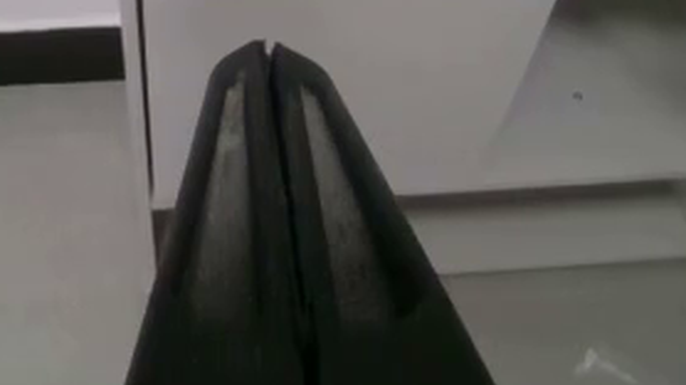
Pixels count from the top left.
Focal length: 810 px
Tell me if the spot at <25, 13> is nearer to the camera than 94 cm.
yes
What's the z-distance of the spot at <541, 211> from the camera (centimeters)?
67.8 cm
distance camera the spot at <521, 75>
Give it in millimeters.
469 mm
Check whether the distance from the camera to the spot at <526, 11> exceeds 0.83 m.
no
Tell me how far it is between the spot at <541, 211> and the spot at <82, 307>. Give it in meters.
0.370 m
